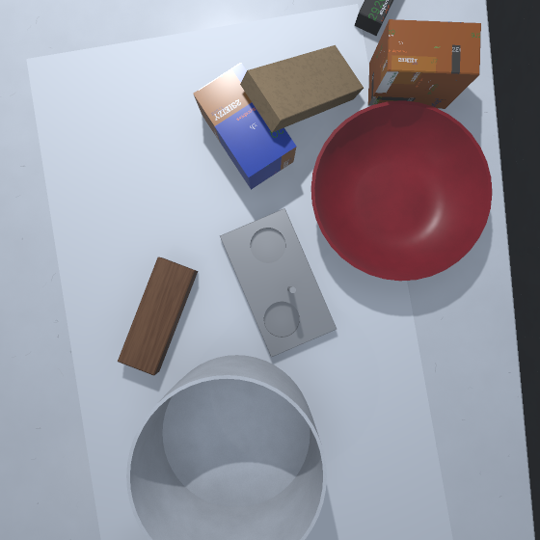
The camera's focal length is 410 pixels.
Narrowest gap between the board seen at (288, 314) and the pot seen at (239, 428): 6 millimetres
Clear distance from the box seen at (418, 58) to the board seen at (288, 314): 123 millimetres
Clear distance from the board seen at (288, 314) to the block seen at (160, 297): 31 millimetres
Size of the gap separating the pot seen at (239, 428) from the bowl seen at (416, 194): 109 millimetres
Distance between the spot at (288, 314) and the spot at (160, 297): 114 millimetres
